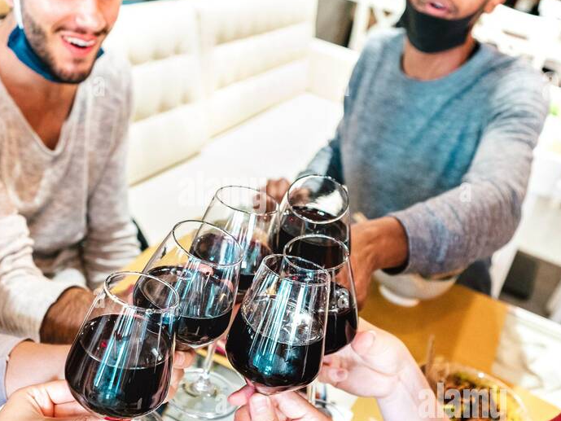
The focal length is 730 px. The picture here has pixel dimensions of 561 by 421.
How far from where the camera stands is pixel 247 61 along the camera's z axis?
3.43 m

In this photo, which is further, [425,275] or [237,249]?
[425,275]

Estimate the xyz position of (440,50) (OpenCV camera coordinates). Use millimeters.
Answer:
(410, -412, 1939)

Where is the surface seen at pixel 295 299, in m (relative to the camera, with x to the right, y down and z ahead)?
(0.02, 0.10, 0.82)

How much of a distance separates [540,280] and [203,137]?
6.41ft

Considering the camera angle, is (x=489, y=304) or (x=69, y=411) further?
(x=489, y=304)

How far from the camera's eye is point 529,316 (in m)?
1.67

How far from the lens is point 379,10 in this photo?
5.47 m

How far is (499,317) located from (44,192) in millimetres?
1070

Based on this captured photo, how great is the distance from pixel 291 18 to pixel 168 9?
1.33 m

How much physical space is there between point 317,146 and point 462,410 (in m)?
2.43

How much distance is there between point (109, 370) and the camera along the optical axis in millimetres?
743

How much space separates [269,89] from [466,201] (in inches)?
92.3

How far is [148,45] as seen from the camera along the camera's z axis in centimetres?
256

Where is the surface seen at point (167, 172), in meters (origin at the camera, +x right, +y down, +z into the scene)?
(-0.44, -0.15, 2.83)

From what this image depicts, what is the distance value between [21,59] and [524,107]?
1170 millimetres

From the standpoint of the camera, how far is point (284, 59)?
3.87 m

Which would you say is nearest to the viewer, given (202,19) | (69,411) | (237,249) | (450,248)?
(69,411)

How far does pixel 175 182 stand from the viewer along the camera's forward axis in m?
2.77

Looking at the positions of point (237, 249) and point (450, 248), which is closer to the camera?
point (237, 249)

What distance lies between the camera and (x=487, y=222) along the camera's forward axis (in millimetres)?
1502

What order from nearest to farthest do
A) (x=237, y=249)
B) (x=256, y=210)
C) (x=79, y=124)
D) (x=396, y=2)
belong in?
(x=237, y=249) < (x=256, y=210) < (x=79, y=124) < (x=396, y=2)

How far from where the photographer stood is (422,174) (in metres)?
2.00
